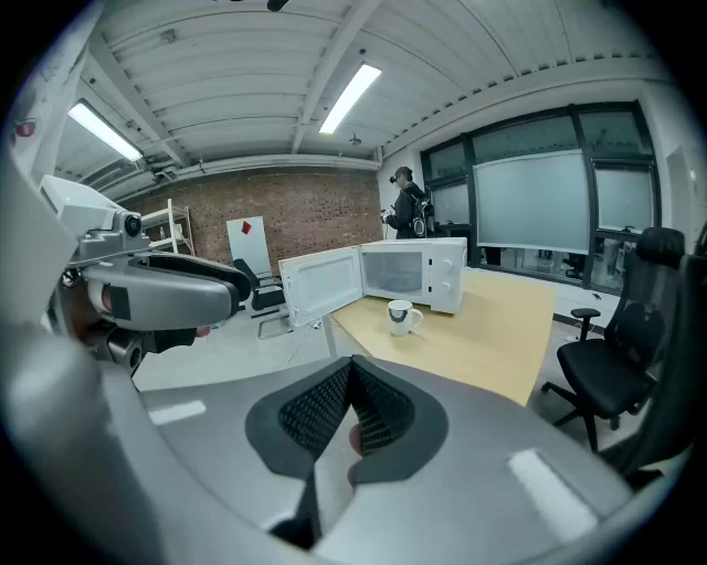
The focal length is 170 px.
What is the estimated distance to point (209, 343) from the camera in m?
1.67

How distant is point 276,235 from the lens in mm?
2898

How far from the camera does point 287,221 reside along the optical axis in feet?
9.64

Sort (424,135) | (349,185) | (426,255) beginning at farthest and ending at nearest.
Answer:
(349,185) > (424,135) > (426,255)

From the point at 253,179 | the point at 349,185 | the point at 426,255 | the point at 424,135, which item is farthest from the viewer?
the point at 349,185

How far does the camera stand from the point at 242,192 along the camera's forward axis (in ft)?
8.19

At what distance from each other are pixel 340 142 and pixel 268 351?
359.2cm

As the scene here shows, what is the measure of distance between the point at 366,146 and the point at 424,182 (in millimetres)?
1410

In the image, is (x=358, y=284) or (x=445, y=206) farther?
(x=445, y=206)

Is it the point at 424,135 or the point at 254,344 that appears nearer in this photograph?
the point at 254,344

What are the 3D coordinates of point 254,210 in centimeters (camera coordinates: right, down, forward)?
(-179.1, -124.9, 265.4)

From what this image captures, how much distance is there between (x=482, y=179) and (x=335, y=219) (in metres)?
2.71

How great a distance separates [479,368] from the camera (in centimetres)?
30.2

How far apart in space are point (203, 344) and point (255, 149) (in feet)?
10.57

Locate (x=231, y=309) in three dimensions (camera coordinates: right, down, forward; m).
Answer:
(-0.070, 0.018, 0.083)

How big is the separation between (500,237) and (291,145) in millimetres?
3764

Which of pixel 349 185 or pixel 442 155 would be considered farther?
pixel 349 185

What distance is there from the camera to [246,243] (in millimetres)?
2199

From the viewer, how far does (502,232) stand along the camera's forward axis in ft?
6.25

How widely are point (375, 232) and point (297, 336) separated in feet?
9.31

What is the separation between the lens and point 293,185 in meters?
2.85

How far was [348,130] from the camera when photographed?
2.31 m

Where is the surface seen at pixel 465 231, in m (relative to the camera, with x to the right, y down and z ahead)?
(1.860, -0.793, 2.414)
